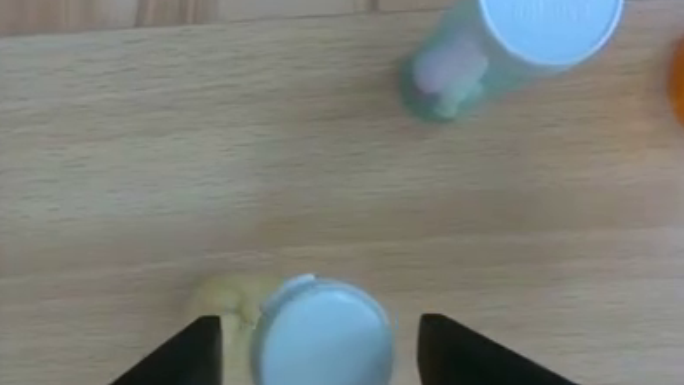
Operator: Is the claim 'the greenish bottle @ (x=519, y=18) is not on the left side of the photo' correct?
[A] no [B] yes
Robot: B
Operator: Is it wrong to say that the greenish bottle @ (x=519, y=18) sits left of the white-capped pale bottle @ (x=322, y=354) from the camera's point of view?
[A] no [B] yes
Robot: B
